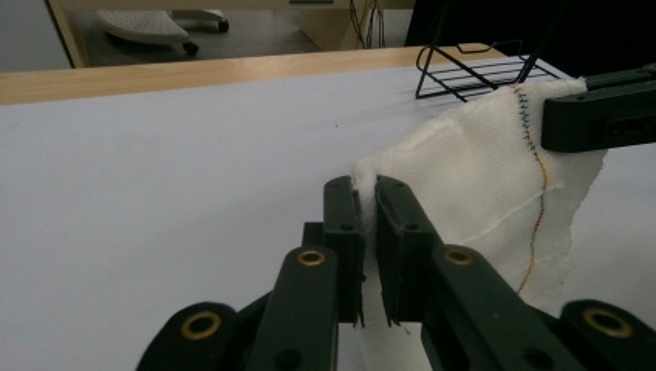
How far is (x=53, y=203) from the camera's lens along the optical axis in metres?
0.215

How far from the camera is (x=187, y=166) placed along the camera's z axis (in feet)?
0.845

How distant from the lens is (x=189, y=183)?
0.246 metres

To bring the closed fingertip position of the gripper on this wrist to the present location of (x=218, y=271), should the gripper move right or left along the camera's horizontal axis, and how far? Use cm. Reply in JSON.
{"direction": "left", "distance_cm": 7.5}

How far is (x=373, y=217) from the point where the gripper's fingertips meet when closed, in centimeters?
1.9

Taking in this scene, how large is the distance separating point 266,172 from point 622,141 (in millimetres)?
214

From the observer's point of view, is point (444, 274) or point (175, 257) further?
point (175, 257)

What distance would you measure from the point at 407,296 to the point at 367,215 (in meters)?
0.026

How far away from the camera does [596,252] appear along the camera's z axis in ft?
0.872

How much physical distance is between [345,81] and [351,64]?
9.4 centimetres

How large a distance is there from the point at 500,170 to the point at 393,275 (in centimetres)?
7.3

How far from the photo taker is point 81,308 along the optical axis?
0.173 meters

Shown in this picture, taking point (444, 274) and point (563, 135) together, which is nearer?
point (444, 274)

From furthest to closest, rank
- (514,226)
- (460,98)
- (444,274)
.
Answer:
1. (460,98)
2. (514,226)
3. (444,274)

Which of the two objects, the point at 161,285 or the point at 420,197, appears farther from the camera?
the point at 161,285

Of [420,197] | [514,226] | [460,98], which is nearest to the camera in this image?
[420,197]

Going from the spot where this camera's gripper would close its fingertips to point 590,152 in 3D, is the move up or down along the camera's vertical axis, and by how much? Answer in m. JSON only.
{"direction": "up", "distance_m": 0.021}

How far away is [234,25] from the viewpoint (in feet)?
6.329

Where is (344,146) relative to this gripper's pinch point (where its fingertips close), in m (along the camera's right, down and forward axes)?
(0.005, -0.044, 0.195)

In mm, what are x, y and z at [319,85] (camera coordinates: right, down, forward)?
(-10, -114, 381)

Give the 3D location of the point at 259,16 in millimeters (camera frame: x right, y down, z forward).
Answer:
(-431, -1057, 2081)

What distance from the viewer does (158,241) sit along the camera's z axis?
0.208m

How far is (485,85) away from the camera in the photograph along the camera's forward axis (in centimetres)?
46.1

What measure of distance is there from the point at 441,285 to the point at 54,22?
141.6 cm

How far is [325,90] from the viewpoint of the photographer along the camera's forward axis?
37.6 centimetres

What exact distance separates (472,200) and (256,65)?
1.236ft

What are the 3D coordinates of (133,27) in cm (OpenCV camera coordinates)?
(-87.1, -71.2, 149.0)
